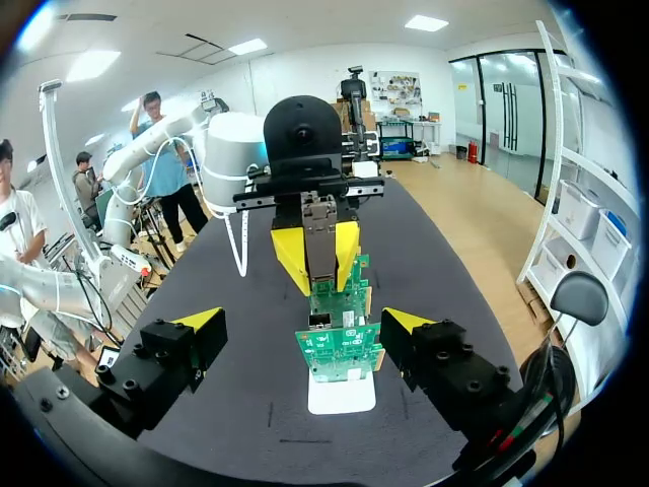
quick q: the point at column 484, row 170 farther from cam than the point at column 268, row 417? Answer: yes
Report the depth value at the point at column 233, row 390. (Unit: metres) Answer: 0.22 m
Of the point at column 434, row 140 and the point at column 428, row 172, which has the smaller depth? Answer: the point at column 428, row 172
